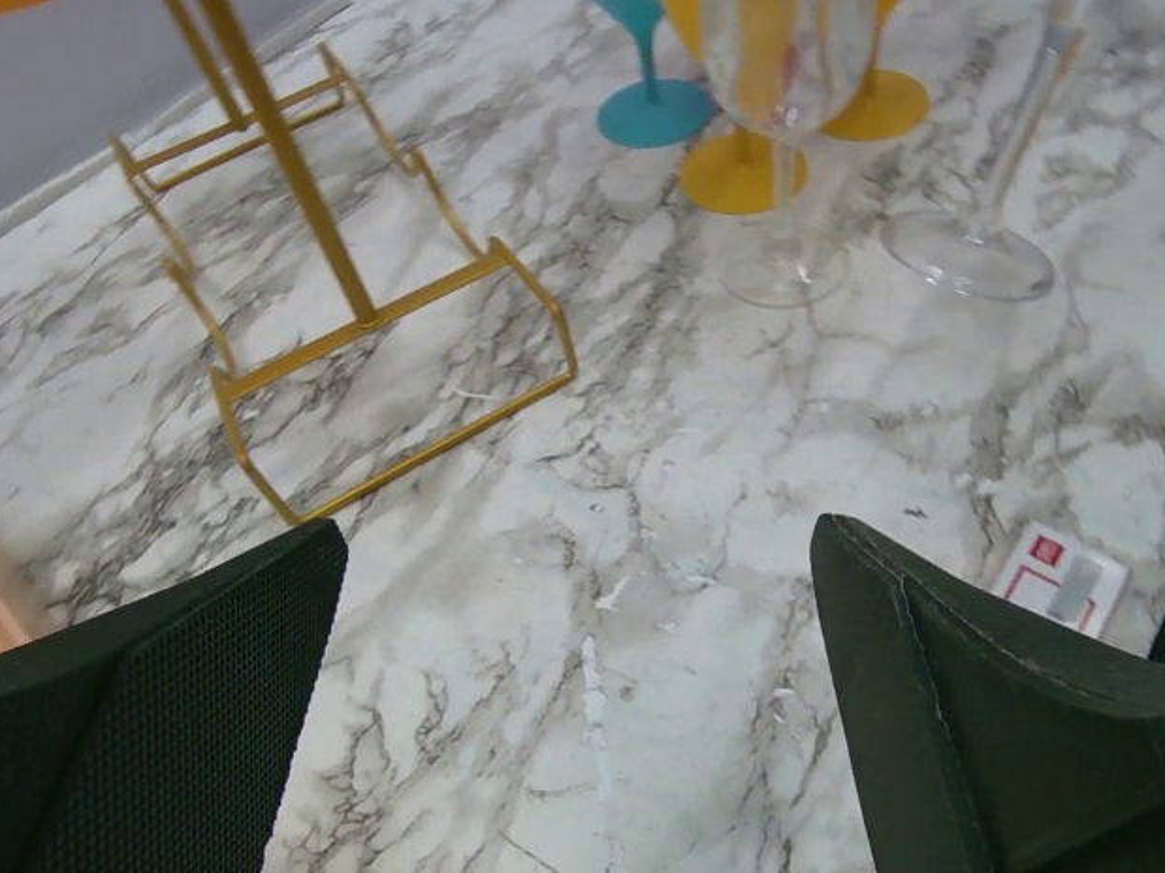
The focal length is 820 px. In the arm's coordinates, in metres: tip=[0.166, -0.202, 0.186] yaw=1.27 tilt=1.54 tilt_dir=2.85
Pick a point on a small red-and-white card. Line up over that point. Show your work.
Small red-and-white card: pixel (1058, 580)
Where the gripper would land: (669, 792)
Error right in the picture ~ 0.146 m
Error up in the picture ~ 0.062 m
Picture right, in the arm's axes = (cos(yaw), sin(yaw)) = (cos(1.27), sin(1.27)) = (0.296, 0.955)
Picture up, in the arm's axes = (-sin(yaw), cos(yaw)) = (-0.955, 0.296)
Move = error right * picture right + error up * picture up = 0.146 * (0.296, 0.955) + 0.062 * (-0.955, 0.296) = (-0.016, 0.158) m
New position = tip + move = (0.166, -0.202) + (-0.016, 0.158) = (0.150, -0.044) m
Length of the move = sqrt((-0.016)**2 + 0.158**2) = 0.159 m
Lined up before the move (within 0.02 m)? 0.159 >= 0.02, so no
